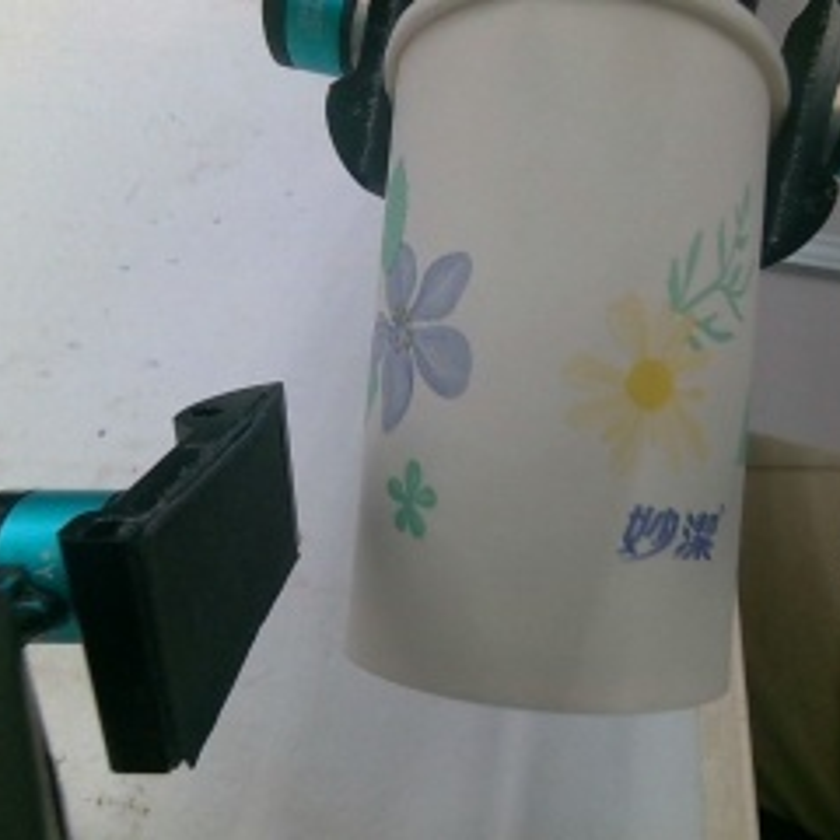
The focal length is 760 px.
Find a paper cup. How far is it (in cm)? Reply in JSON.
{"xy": [561, 351], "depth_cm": 7.0}
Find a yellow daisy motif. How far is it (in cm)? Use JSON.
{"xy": [642, 390], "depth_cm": 7.2}
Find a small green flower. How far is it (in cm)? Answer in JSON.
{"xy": [411, 502], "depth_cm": 7.5}
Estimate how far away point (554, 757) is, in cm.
20.1
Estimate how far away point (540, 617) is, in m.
0.07
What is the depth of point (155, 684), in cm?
8.4
